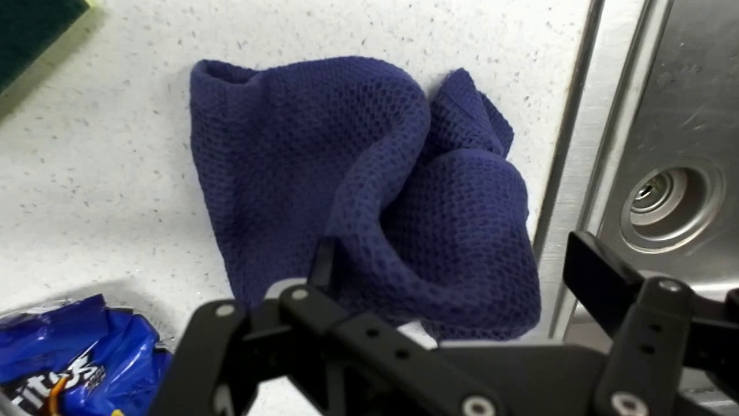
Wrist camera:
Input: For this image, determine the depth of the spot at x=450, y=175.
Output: 19.4 cm
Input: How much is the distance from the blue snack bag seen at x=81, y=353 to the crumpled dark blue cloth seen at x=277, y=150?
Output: 16.1 cm
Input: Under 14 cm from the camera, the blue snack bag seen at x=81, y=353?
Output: no
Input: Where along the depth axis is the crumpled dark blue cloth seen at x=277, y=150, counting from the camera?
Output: 22.8 cm
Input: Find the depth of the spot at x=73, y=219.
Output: 24.7 cm
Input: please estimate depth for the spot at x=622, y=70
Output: 24.2 cm
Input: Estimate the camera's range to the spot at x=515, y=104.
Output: 24.5 cm
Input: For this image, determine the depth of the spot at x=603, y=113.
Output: 25.2 cm
